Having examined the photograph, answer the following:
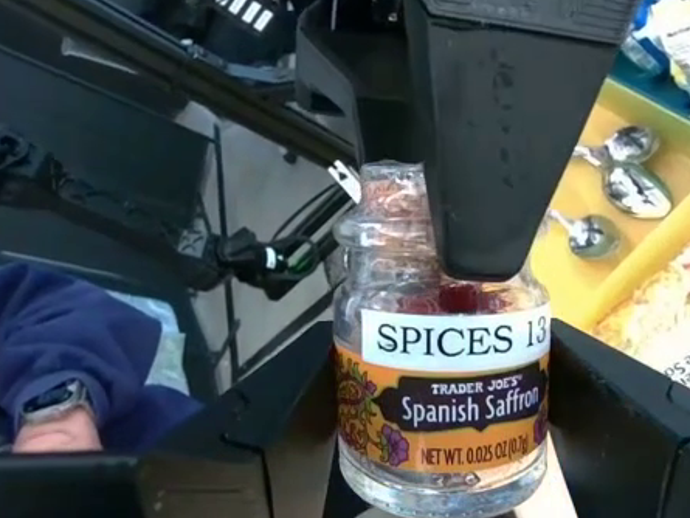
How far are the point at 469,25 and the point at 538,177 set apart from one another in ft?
0.073

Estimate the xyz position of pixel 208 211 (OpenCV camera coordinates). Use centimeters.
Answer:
(-83.2, -29.2, 322.8)

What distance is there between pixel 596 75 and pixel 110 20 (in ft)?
1.539

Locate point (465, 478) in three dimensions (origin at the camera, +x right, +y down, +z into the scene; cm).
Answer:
(1.9, 3.5, 7.9)

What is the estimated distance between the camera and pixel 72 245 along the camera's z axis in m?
2.766

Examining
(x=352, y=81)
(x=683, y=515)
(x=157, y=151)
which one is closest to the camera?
(x=683, y=515)

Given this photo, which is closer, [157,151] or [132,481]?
[132,481]

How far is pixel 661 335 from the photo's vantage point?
0.333 metres

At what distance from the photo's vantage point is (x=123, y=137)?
120.96 inches

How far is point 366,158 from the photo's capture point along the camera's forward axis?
0.123 metres

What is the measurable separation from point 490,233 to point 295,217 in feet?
2.471

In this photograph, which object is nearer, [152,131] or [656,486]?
[656,486]

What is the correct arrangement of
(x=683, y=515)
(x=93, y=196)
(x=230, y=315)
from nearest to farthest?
(x=683, y=515) → (x=93, y=196) → (x=230, y=315)

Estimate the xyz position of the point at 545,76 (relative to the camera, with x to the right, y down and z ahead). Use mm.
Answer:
(27, -25, 65)

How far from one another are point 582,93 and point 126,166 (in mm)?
3247

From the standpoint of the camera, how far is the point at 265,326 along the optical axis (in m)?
2.424

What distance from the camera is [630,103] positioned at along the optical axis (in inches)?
15.71

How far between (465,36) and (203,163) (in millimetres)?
3478

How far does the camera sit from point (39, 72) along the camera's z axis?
2.916 m

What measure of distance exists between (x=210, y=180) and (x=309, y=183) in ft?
3.719

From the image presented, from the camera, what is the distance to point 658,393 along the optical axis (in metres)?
0.069

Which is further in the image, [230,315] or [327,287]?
[230,315]

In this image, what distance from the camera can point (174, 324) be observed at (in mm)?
2727
